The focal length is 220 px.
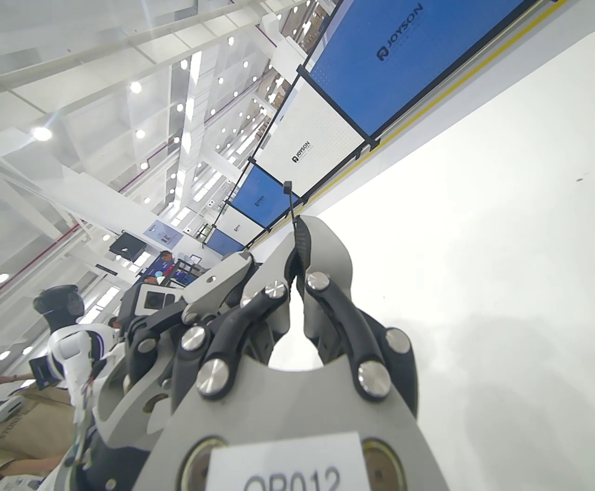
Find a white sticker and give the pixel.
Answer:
(283, 460)

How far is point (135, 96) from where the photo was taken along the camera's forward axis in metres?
5.42

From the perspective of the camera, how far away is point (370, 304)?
0.28 meters

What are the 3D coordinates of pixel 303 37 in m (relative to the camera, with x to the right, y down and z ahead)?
(0.083, -6.566, 6.957)

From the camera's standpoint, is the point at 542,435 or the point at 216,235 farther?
the point at 216,235

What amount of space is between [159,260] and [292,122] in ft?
12.68

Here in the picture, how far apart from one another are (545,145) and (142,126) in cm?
836.8

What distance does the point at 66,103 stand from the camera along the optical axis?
13.520 ft

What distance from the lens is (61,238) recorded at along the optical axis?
620.1cm

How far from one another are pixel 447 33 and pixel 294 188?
87.47 inches

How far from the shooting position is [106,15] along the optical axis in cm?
435.7

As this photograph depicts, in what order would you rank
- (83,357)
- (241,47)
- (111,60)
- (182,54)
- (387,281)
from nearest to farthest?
(387,281) < (83,357) < (111,60) < (182,54) < (241,47)

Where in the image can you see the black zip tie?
(287, 191)

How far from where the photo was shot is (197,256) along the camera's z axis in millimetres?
5194

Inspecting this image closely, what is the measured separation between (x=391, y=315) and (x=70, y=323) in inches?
71.45

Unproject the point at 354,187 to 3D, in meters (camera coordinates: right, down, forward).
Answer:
(0.548, -0.472, 2.116)

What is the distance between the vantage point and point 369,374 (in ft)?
0.21

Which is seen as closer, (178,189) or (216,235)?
(216,235)

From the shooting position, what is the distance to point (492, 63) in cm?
137.6
